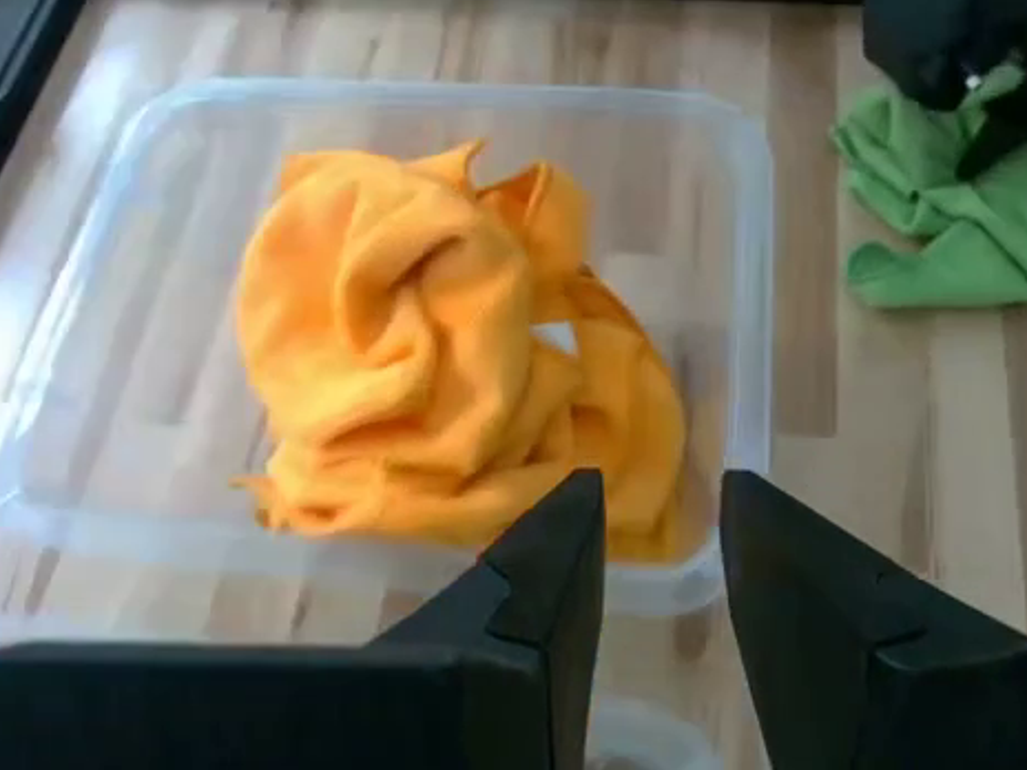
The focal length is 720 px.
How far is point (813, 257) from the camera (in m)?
0.41
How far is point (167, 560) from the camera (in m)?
0.37
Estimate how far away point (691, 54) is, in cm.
46.4
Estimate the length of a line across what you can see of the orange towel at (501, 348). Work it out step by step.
Real span ~ 16.6 cm
Opposite edges: (241, 343), (657, 352)
Span in the image = sqrt((657 - 241)**2 + (352 - 343)**2) = 416 px
